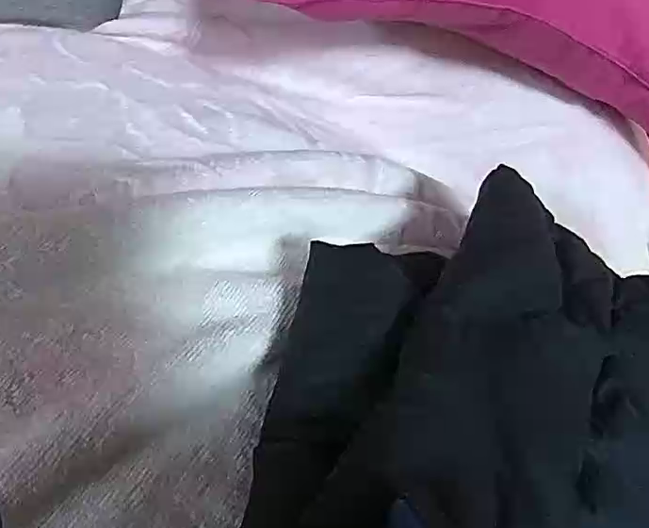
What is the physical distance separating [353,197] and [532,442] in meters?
0.150

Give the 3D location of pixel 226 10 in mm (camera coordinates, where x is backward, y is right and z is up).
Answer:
(-347, -55, 165)

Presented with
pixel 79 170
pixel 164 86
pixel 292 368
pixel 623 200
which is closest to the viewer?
pixel 292 368

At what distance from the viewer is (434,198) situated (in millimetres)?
321

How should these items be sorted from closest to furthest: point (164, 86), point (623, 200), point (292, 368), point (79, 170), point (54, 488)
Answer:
point (54, 488), point (292, 368), point (79, 170), point (164, 86), point (623, 200)

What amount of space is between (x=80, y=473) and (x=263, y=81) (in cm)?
25.3

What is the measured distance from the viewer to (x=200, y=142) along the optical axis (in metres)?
0.262

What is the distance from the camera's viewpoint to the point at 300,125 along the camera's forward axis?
12.24 inches

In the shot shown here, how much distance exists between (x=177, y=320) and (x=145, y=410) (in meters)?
0.036

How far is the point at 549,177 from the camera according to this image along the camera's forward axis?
1.202 ft

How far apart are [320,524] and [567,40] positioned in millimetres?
290

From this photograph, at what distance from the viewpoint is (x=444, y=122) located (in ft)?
1.160

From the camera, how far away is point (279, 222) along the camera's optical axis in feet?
0.794

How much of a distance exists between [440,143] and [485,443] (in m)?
0.235

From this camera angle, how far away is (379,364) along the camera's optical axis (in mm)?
183

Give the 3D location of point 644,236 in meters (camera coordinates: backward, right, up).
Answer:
(-0.415, 0.260, 0.030)

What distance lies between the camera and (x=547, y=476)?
0.152 meters

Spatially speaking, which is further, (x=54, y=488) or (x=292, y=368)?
(x=292, y=368)

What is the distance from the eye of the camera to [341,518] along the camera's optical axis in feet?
0.454

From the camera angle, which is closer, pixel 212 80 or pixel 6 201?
pixel 6 201

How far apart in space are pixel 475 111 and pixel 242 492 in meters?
0.282

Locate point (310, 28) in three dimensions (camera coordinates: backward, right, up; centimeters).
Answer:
(-35.0, -0.3, 15.0)

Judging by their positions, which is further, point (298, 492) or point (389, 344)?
point (389, 344)
